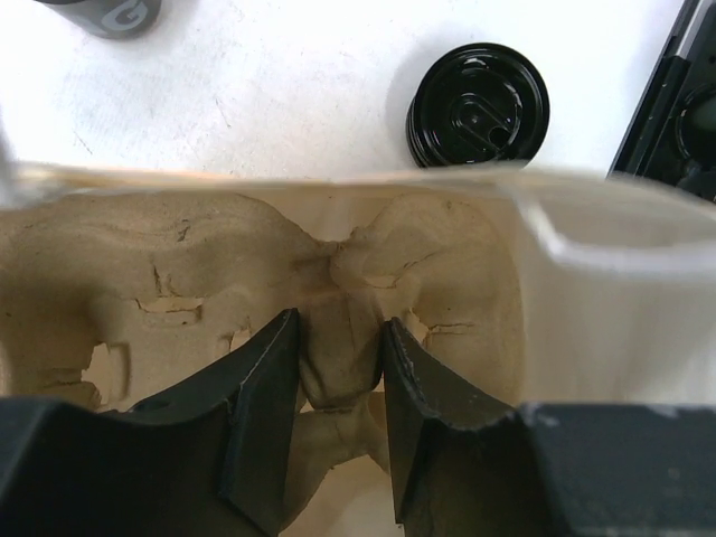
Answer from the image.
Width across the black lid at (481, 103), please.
92 mm.
